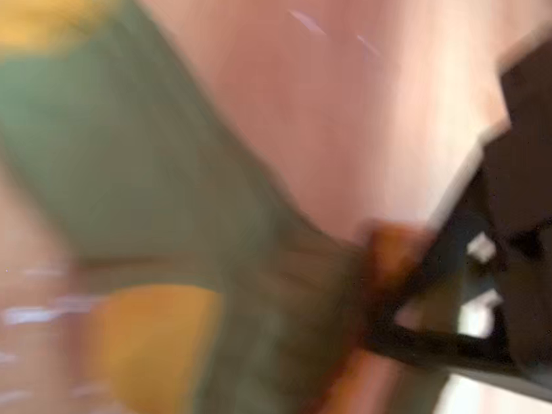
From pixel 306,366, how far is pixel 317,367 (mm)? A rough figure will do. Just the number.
4

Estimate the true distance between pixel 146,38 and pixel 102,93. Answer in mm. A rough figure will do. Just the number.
33

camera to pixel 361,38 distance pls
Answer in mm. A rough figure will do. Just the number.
236

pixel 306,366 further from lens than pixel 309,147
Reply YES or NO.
NO

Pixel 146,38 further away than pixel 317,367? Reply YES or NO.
YES

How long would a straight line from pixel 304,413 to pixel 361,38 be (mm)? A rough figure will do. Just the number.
172

